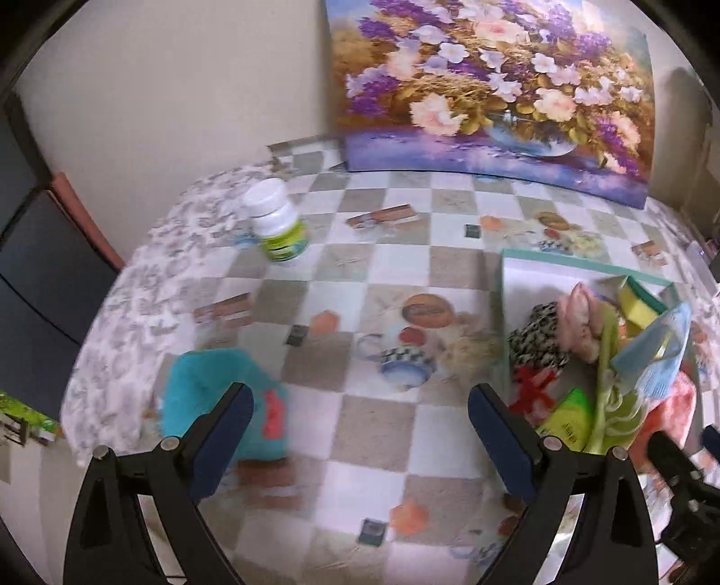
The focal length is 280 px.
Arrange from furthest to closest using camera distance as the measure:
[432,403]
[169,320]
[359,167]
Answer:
[359,167]
[169,320]
[432,403]

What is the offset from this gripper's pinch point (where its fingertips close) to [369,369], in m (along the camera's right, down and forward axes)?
(0.010, 0.021, 0.120)

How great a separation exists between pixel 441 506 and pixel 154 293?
0.498 meters

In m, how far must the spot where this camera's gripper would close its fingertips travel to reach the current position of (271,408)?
0.108

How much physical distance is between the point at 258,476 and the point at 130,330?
338mm

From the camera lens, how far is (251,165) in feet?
1.839

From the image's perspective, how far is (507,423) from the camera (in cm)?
7.7

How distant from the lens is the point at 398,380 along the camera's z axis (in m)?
0.241

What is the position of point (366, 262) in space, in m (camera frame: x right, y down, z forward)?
(0.009, -0.055, 0.323)

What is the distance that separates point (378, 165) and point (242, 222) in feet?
0.821

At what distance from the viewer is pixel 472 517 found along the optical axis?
161mm

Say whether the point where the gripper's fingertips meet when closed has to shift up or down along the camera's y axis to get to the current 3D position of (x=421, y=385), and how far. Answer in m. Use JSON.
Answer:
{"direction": "down", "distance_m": 0.033}

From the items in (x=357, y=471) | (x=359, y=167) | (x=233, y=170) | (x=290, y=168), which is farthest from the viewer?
(x=233, y=170)

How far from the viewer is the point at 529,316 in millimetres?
243

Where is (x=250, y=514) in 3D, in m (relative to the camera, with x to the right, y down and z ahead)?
(-0.099, 0.189, 0.187)

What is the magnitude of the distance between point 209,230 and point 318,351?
0.340 m

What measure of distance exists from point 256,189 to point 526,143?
409mm

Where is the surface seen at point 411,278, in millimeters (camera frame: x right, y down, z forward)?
(58, -34, 299)

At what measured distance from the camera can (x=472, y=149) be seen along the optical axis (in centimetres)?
36.2

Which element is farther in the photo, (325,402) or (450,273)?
(450,273)

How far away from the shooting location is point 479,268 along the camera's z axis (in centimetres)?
28.9

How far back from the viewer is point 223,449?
7.8cm

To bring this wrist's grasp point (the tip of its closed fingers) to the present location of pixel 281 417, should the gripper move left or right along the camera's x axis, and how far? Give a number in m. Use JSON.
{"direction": "left", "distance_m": 0.067}

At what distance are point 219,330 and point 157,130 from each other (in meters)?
0.689

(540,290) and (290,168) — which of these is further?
(290,168)

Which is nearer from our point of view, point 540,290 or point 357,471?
point 357,471

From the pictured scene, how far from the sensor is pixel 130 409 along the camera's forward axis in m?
0.263
